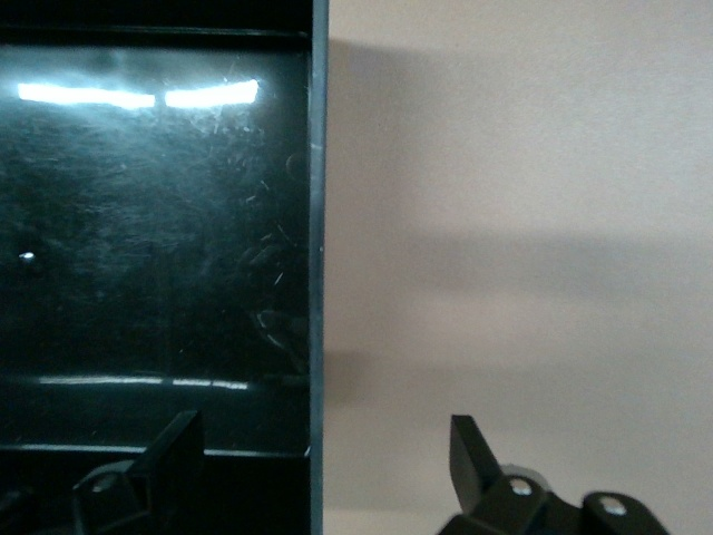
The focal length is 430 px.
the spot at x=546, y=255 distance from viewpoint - 0.228 m
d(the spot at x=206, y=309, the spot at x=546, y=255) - 0.184 m
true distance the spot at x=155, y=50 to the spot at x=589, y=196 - 0.227 m
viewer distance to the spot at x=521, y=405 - 0.248 m
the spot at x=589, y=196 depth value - 0.221 m
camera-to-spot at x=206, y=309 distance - 0.233 m
